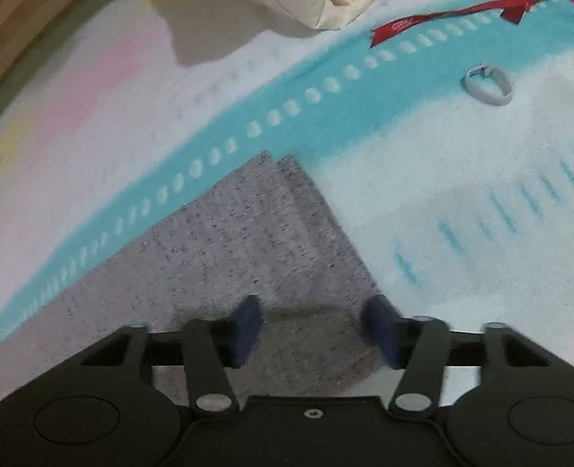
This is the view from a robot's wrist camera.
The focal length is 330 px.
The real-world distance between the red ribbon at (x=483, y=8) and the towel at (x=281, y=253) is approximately 0.269 m.
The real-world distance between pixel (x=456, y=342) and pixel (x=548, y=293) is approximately 0.106 m.
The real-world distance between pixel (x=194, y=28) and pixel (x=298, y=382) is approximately 0.409 m.
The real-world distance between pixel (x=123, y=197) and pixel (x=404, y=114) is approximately 0.244 m.
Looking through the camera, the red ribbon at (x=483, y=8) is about 0.211 m away.
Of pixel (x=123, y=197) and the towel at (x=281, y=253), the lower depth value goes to the towel at (x=281, y=253).
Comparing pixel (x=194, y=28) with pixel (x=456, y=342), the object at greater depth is pixel (x=194, y=28).
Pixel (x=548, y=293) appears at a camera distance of 0.137 m.
